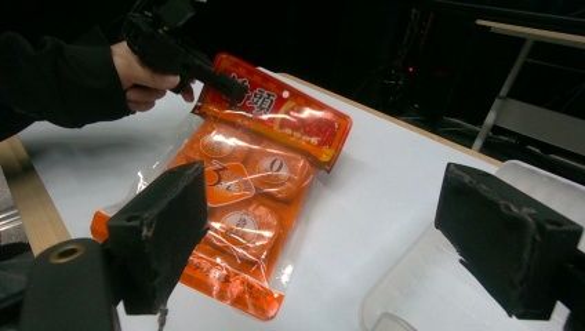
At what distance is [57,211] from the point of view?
306 millimetres

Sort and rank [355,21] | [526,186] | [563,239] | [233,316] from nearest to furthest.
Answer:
[563,239] → [233,316] → [526,186] → [355,21]

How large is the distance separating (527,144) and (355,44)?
1266 mm

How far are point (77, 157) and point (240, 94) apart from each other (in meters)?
0.23

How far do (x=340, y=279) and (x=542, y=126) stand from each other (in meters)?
1.69

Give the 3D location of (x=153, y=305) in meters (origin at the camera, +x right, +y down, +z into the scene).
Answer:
(-0.030, 0.031, 0.066)

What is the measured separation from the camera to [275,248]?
27.3 cm

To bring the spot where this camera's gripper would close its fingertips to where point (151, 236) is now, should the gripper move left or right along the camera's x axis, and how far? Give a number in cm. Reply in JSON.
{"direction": "left", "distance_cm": 3.8}

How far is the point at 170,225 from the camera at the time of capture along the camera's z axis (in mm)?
70

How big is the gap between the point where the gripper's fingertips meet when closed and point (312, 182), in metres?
0.27

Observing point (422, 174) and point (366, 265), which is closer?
point (366, 265)

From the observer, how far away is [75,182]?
34.3 cm

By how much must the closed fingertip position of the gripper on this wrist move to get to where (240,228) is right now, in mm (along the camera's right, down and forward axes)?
(-56, 52, 165)

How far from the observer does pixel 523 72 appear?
1.52 meters

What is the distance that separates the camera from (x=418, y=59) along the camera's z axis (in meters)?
1.95

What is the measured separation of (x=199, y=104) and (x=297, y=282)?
0.24m

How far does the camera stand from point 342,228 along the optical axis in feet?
1.05

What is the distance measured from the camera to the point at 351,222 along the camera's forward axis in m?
0.33

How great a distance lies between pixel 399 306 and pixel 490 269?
199 mm

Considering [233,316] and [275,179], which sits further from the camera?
[275,179]

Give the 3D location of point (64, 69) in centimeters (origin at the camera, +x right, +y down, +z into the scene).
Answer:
(-23.3, -9.8, 30.4)

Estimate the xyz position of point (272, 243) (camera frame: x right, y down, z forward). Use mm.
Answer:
(-18, 72, 275)

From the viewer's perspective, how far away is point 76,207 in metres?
0.31

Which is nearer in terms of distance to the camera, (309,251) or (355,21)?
(309,251)

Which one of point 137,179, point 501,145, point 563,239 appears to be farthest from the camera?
point 501,145

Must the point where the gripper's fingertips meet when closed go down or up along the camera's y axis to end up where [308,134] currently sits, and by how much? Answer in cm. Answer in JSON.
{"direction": "up", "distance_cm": 4.5}

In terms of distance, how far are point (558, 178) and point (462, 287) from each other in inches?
5.12
